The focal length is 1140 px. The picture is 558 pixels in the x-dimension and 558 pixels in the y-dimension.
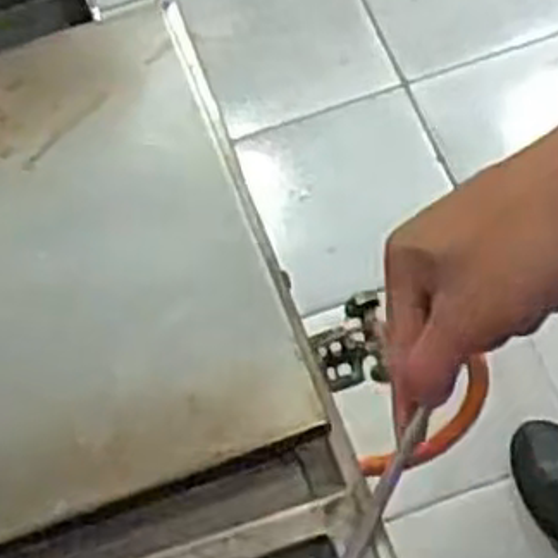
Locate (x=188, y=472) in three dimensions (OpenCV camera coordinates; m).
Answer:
(-0.048, 0.103, 0.605)

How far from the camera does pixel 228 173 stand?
0.699 meters

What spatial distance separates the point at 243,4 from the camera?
1788mm

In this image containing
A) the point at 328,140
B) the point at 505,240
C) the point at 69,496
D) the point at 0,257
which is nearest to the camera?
the point at 505,240

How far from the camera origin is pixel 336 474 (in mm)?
616

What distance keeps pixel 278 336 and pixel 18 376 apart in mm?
147

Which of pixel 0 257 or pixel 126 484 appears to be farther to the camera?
pixel 0 257

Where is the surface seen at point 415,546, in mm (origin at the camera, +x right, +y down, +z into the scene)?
(174, 340, 1441)

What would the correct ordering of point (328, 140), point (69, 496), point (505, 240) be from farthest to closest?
point (328, 140), point (69, 496), point (505, 240)

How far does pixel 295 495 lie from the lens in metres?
0.609

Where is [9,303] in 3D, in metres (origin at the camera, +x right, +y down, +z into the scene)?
(-0.154, 0.014, 0.649)

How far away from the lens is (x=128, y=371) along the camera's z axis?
0.629 meters

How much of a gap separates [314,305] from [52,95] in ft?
2.870

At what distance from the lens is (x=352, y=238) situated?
1.553 meters

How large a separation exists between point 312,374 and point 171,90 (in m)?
0.208

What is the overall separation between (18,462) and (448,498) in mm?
943

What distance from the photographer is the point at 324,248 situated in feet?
5.069

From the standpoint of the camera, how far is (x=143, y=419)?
0.615 meters

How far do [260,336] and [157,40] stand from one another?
216 millimetres

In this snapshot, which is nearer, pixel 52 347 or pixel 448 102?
pixel 52 347

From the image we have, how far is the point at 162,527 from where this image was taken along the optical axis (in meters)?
0.611

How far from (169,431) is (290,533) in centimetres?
8.4
